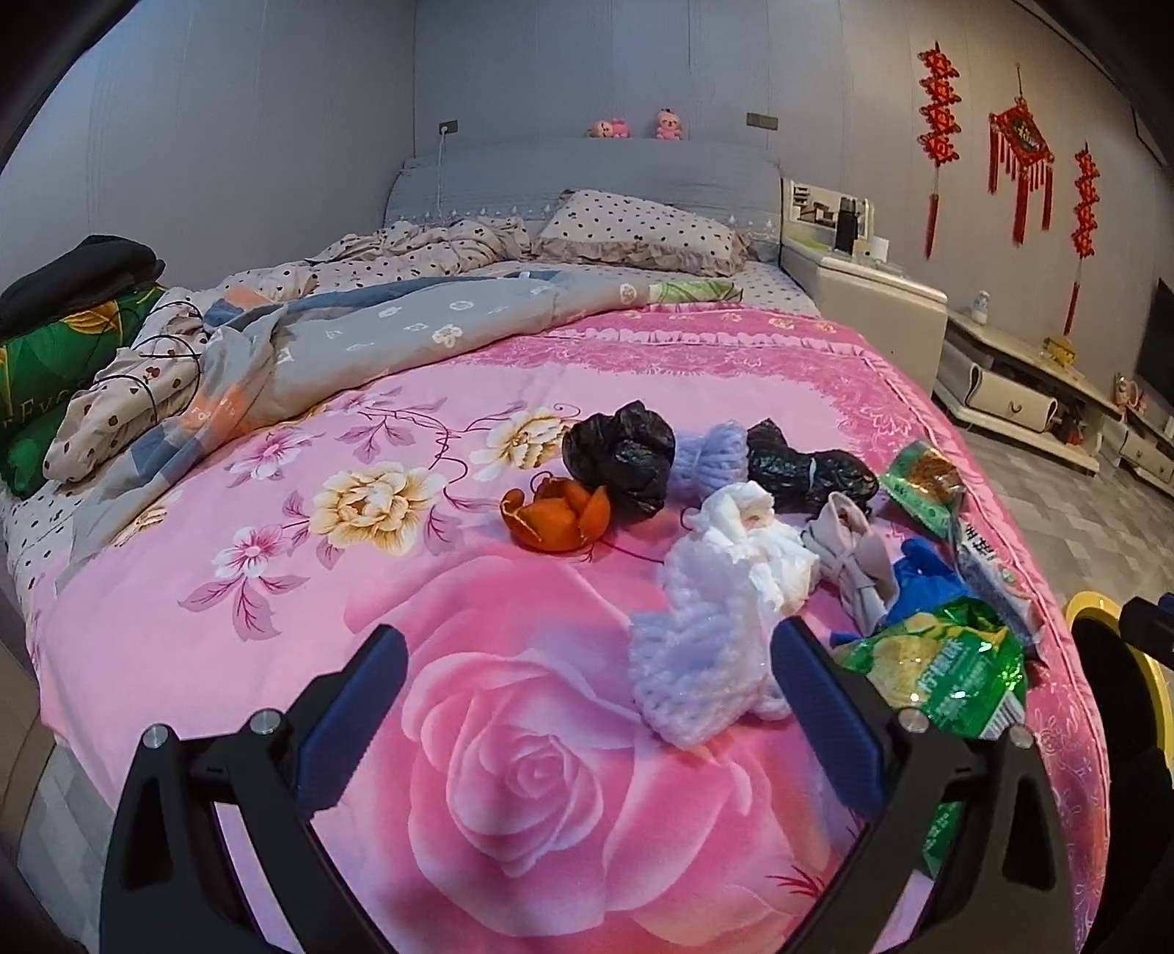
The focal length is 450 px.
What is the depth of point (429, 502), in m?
0.317
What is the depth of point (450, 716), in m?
0.175
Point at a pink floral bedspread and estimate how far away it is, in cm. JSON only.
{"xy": [511, 809], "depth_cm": 14.0}
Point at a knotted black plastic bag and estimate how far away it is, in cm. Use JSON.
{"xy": [625, 452], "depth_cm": 26.5}
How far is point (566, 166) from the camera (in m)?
1.715
